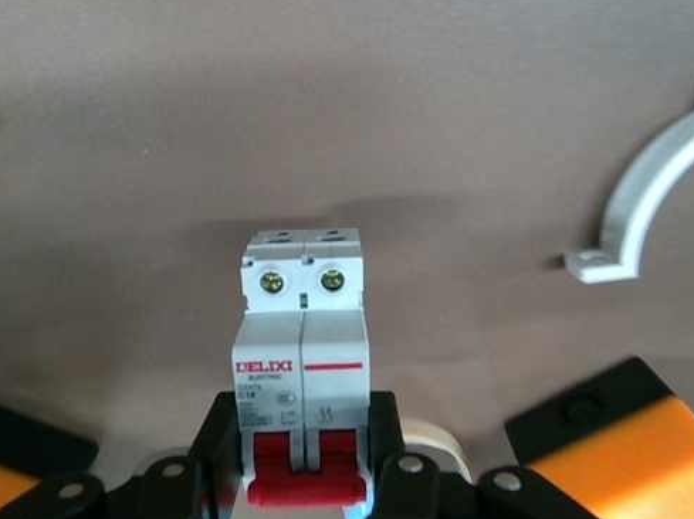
What would you say the width of the light-grey rectangular circuit breaker is? Use meters. A rough figure will do. Leave out the unit.
0.04
What is the depth value of the light-grey rectangular circuit breaker? Use meters. A rough figure will do. Leave out the unit.
0.15
How long is the light-grey rectangular circuit breaker? Use meters. A rough figure will do. Leave out the unit.
0.09
